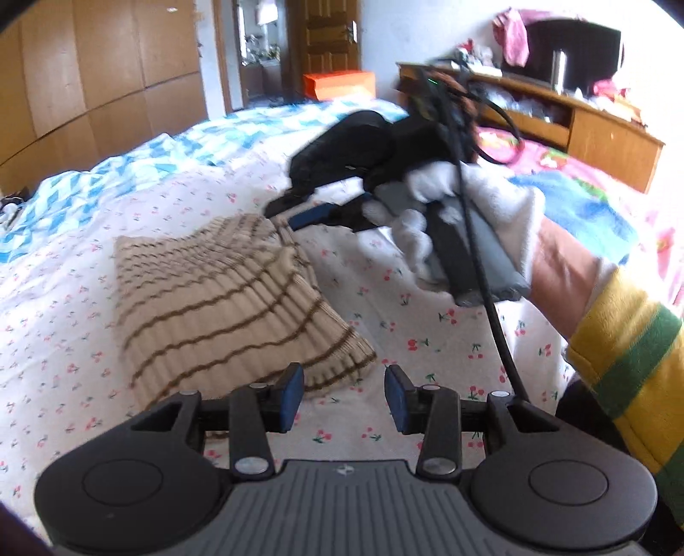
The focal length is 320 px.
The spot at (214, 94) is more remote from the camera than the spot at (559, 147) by 104 centimeters.
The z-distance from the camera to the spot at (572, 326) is 15 centimeters.
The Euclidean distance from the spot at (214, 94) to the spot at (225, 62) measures 49 centimeters.
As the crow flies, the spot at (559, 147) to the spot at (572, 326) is 118 centimeters.
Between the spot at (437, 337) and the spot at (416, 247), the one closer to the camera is the spot at (416, 247).
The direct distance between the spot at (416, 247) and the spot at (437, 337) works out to 10 centimeters.
